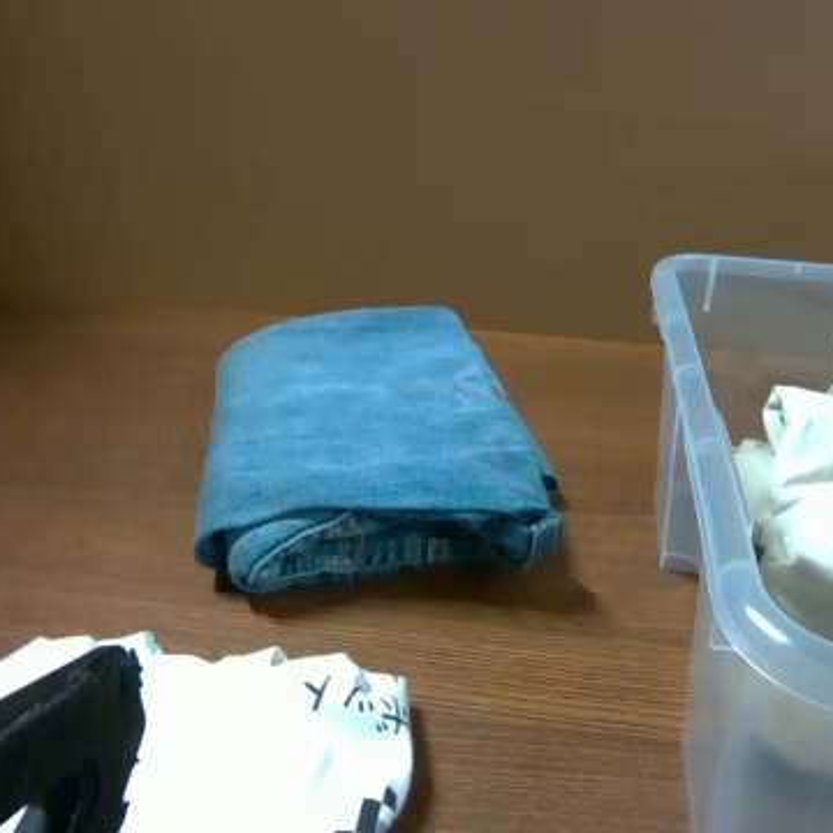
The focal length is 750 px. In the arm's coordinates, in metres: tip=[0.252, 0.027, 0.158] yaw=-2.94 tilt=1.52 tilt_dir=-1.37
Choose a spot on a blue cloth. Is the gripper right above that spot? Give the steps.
Blue cloth: pixel (378, 466)
Going straight down, the gripper lands: below the picture
Error right in the picture ≈ -0.059 m
Error up in the picture ≈ 0.234 m
Picture right, in the arm's axes = (cos(yaw), sin(yaw)) = (cos(-2.94), sin(-2.94)) = (-0.980, -0.200)
Picture up, in the arm's axes = (-sin(yaw), cos(yaw)) = (0.200, -0.980)
Move = error right × picture right + error up × picture up = -0.059 × (-0.980, -0.200) + 0.234 × (0.200, -0.980) = (0.105, -0.218) m
Goal = tip + move = (0.252, 0.027) + (0.105, -0.218) = (0.357, -0.191) m
Length of the move = √(0.105² + (-0.218)²) = 0.242 m
Lined up (within 0.02 m)? 0.242 ≥ 0.02, so no
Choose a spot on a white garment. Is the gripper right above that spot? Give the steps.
White garment: pixel (274, 750)
Going straight down, the gripper lands: below the picture
Error right in the picture ≈ -0.071 m
Error up in the picture ≈ 0.091 m
Picture right, in the arm's axes = (cos(yaw), sin(yaw)) = (cos(-2.94), sin(-2.94)) = (-0.980, -0.200)
Picture up, in the arm's axes = (-sin(yaw), cos(yaw)) = (0.200, -0.980)
Move = error right × picture right + error up × picture up = -0.071 × (-0.980, -0.200) + 0.091 × (0.200, -0.980) = (0.088, -0.075) m
Goal = tip + move = (0.252, 0.027) + (0.088, -0.075) = (0.340, -0.048) m
Length of the move = √(0.088² + (-0.075)²) = 0.116 m
Lined up (within 0.02 m)? 0.116 ≥ 0.02, so no
